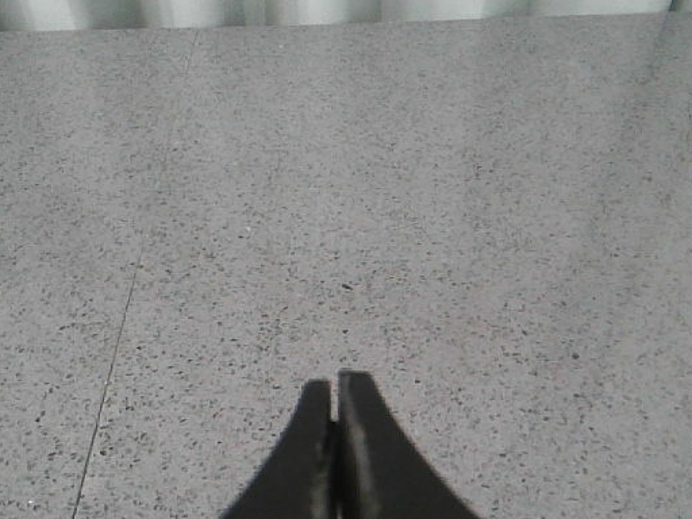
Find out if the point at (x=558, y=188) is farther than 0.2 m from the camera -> yes
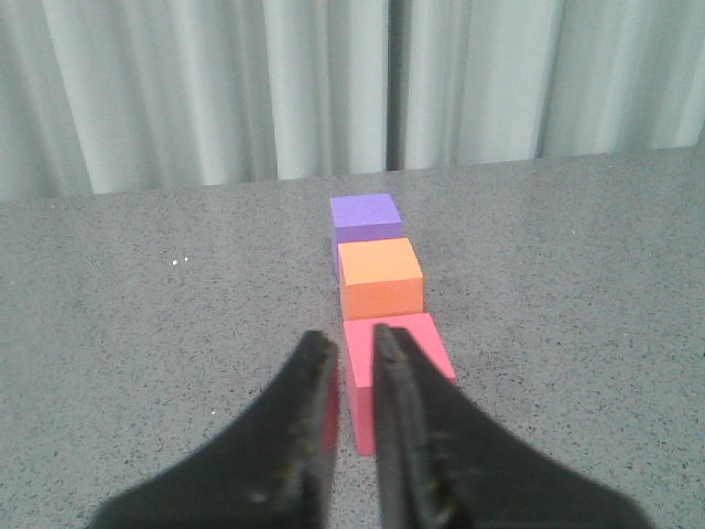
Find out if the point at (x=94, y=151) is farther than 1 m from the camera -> no
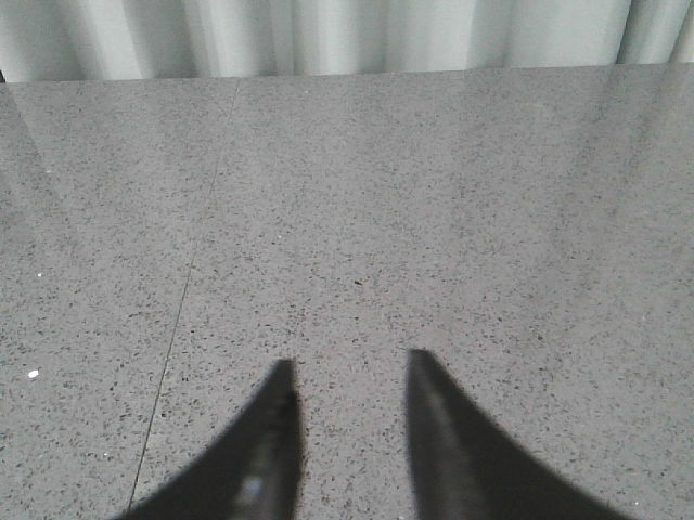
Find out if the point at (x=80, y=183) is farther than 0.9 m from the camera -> no
